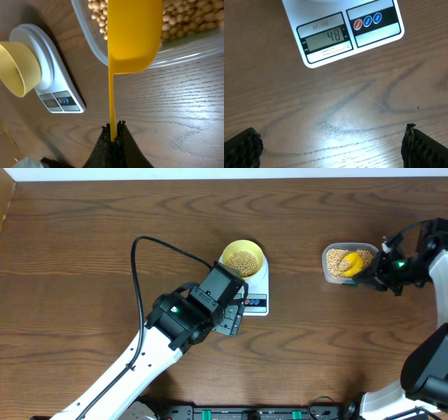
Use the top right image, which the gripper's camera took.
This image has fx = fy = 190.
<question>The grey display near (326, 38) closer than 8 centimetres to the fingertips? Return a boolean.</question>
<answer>false</answer>
